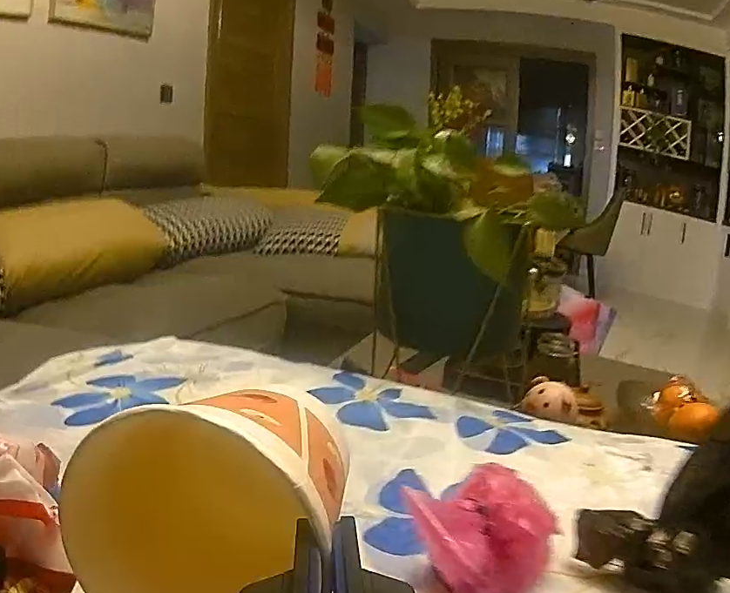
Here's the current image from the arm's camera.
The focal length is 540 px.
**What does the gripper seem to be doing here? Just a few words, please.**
Gripping or handling a paper cup

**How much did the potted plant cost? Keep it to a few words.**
Can't tell from the photo

**what is the distance from camera to the spot at pixel (290, 148) minus the distance to the pink bag seen at (479, 535)**
~3.41 metres

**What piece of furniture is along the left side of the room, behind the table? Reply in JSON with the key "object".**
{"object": "sofa"}

